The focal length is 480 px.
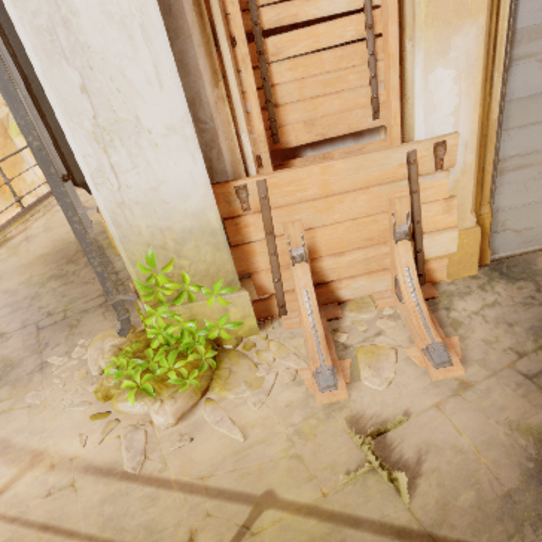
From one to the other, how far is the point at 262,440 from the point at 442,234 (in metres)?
2.75

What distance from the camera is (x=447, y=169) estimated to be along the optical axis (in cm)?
461

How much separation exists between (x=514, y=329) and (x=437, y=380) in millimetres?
982

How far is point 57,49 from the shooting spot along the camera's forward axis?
3624 mm

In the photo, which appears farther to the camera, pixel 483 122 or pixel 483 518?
pixel 483 122

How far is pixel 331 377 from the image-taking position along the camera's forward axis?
13.9ft

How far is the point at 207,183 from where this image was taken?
422 centimetres

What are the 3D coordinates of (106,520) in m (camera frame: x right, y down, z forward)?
(-1.31, 1.99, 3.56)

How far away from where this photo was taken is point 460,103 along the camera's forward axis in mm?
4317

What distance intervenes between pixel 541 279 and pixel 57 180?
15.7ft

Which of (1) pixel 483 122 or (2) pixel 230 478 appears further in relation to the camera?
(1) pixel 483 122

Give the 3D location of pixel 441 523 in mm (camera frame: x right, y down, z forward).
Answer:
(1167, 1730, 3046)

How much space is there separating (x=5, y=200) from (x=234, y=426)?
28342mm

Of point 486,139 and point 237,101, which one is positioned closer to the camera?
point 237,101

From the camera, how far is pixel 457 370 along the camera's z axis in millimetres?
4079

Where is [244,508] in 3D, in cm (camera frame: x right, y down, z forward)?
(-20, 181, 342)

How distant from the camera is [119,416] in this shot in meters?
4.50

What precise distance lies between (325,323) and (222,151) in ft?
6.46

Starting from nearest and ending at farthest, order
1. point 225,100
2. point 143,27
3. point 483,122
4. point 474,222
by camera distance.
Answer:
point 143,27, point 225,100, point 483,122, point 474,222

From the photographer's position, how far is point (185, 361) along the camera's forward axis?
15.2 ft

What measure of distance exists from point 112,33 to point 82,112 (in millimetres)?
608

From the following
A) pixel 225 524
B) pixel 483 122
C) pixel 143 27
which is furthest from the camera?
pixel 483 122

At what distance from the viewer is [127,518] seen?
3540mm
